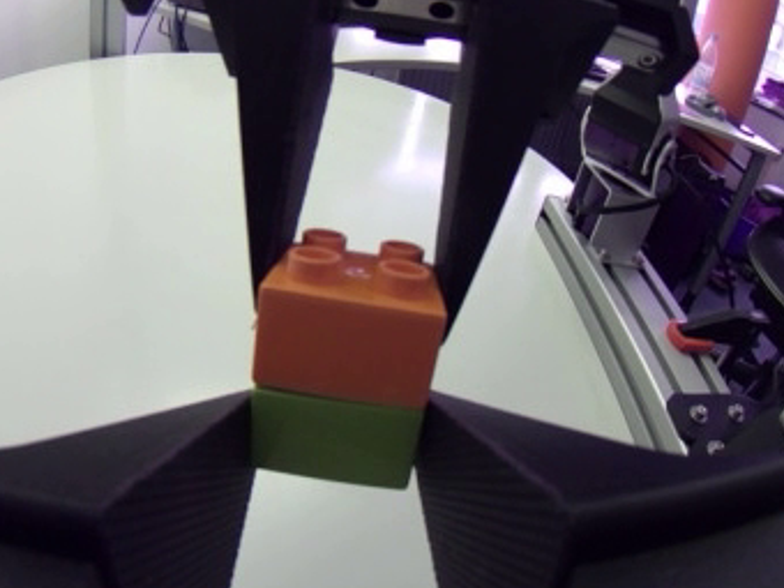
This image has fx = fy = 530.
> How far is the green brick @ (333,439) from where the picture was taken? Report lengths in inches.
Roughly 3.7 inches from the viewpoint.
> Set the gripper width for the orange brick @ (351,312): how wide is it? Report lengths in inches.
Best guess: 1.2 inches.
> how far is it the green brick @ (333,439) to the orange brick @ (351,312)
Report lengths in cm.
Best guess: 2.6 centimeters.
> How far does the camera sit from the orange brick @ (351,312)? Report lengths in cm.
8.6 centimeters, roughly.
